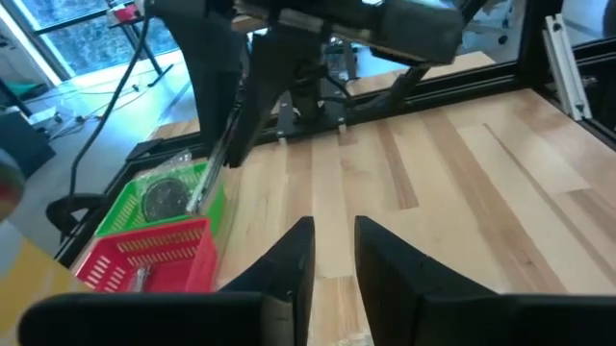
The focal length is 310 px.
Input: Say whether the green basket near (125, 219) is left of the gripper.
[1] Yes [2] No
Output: 1
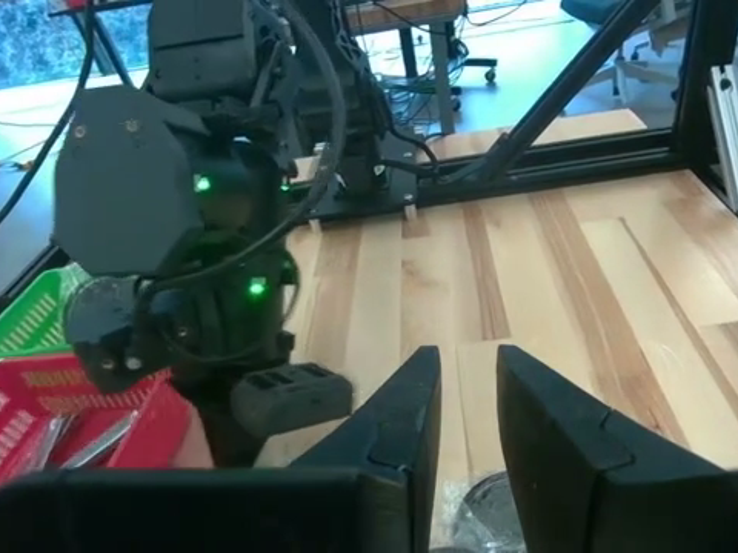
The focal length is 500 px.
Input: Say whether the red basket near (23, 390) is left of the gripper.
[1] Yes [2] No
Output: 1
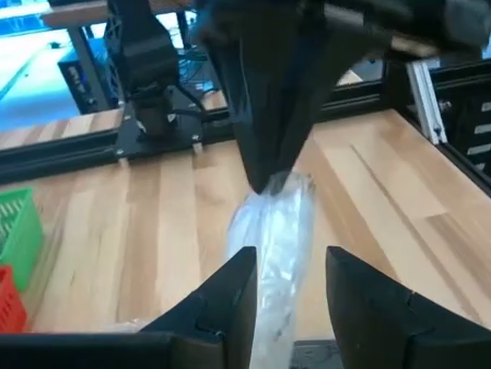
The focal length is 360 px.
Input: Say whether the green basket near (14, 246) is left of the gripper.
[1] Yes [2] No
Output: 1
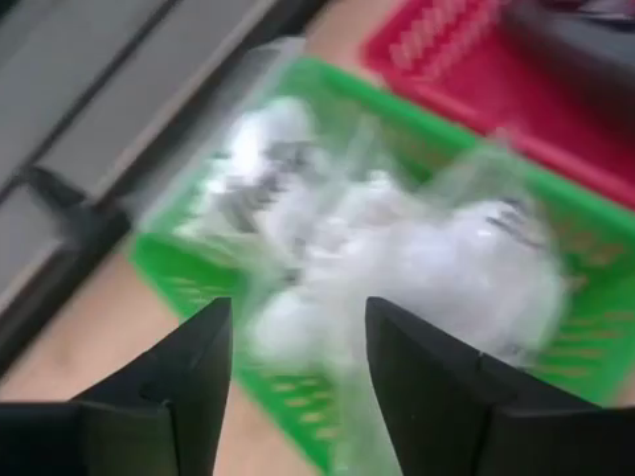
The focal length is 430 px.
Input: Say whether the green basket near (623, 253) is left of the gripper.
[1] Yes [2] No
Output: 2
